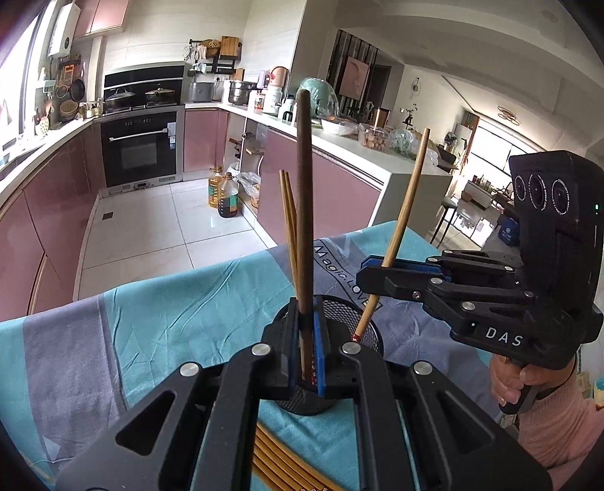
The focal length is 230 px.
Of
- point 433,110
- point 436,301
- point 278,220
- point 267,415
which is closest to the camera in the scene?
point 436,301

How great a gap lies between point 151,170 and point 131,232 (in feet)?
2.531

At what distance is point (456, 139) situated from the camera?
472.0 cm

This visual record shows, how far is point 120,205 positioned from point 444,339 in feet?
7.334

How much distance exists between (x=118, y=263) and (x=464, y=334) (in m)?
1.576

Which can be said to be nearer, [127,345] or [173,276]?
[127,345]

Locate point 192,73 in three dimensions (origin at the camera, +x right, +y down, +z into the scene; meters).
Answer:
(-1.175, -1.802, 1.734)

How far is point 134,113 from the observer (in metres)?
1.337

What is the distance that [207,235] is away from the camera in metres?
1.483

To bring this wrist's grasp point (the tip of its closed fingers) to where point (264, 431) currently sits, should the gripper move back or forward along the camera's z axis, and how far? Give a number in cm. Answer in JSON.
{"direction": "forward", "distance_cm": 3.1}

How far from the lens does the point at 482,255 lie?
0.461 feet

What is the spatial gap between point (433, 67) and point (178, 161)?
14.391ft

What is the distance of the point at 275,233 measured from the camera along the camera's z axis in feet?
4.463

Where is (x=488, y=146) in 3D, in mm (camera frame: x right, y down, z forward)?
(4636, -2474, 4082)

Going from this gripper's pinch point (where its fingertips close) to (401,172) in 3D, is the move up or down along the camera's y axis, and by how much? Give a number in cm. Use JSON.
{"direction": "up", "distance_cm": 27.1}

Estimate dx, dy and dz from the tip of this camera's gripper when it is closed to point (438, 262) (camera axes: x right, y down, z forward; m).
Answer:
(0.092, -0.023, 0.010)

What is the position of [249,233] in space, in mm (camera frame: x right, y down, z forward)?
(-381, -83, 1602)

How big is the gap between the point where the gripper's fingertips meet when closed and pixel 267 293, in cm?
17.4

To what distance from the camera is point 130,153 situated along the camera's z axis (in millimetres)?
1516

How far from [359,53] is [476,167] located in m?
3.924

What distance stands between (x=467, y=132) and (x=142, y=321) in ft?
22.675

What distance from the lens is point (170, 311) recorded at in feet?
0.779

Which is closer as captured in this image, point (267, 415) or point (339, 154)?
point (267, 415)

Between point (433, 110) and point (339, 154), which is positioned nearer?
point (339, 154)

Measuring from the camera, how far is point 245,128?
1.463 meters

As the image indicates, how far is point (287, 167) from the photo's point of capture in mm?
1107

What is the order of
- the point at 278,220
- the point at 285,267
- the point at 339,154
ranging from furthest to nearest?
1. the point at 278,220
2. the point at 339,154
3. the point at 285,267
